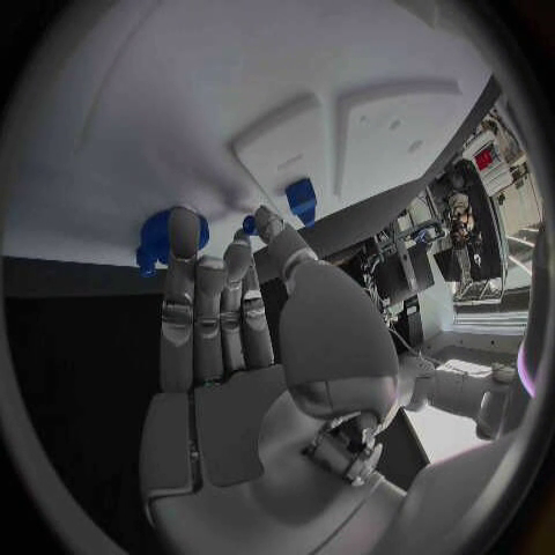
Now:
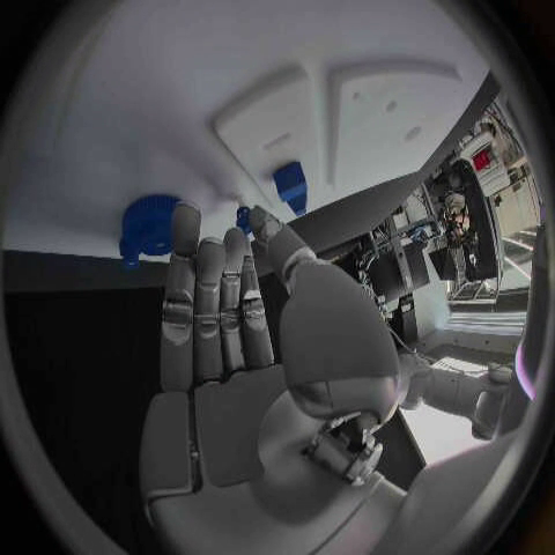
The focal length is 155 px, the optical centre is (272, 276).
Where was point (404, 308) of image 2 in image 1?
[409, 310]
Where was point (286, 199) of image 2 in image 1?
[296, 213]
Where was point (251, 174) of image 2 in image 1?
[265, 190]
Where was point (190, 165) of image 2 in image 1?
[208, 183]
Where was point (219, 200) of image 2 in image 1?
[231, 211]
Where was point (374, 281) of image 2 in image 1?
[378, 284]
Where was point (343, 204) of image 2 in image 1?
[349, 211]
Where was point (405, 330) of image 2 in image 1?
[410, 332]
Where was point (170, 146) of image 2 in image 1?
[191, 165]
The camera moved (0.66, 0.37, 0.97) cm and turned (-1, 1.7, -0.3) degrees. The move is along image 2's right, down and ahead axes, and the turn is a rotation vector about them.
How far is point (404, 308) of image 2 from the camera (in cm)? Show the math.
Same point in image 1: (409, 310)
Lens distortion: too large to triangulate
Depth ≈ 235.4 cm
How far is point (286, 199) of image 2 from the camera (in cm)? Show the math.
Same point in image 1: (296, 213)
Lens distortion: too large to triangulate
Depth ≈ 11.0 cm
